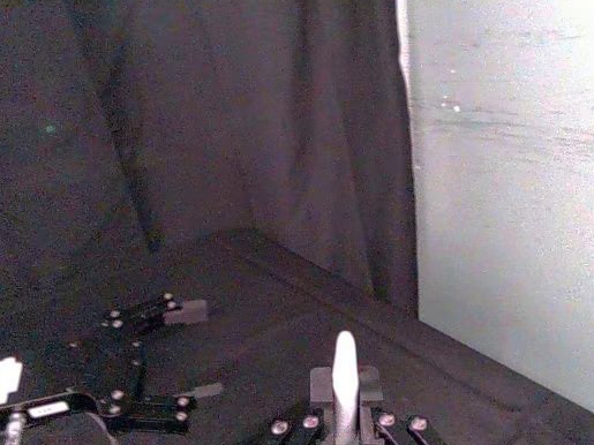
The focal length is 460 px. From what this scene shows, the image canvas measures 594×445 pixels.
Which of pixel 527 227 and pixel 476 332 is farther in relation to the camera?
pixel 476 332

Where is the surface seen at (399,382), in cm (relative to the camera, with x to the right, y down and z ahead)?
(9.7, 15.1, 42.9)

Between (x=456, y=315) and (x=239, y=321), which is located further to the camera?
(x=456, y=315)

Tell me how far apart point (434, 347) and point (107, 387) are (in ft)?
1.02

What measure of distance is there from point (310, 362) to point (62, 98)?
0.51 meters

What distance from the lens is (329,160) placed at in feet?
2.72

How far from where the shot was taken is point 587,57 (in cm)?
54.5

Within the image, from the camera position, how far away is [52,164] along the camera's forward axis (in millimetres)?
671

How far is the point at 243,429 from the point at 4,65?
1.831ft

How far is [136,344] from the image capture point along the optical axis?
0.34 metres

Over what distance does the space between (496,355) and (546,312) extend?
155mm

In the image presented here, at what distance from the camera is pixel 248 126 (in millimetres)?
778

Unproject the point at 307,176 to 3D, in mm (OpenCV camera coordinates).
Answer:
(20, -84, 835)

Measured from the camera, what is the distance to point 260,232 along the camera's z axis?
2.833ft

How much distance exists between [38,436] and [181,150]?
45.9 centimetres

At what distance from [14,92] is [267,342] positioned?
481 millimetres

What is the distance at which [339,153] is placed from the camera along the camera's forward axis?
32.54 inches

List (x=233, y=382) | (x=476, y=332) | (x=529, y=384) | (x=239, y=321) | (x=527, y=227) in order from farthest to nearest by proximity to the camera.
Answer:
(x=476, y=332) → (x=527, y=227) → (x=239, y=321) → (x=233, y=382) → (x=529, y=384)

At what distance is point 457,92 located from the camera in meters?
0.72

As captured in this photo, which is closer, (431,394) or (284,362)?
(431,394)

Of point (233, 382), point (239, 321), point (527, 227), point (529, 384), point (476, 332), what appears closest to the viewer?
point (529, 384)

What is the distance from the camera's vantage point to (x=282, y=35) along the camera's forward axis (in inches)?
28.69

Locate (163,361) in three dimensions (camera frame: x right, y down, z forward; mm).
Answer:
(-148, 155, 513)
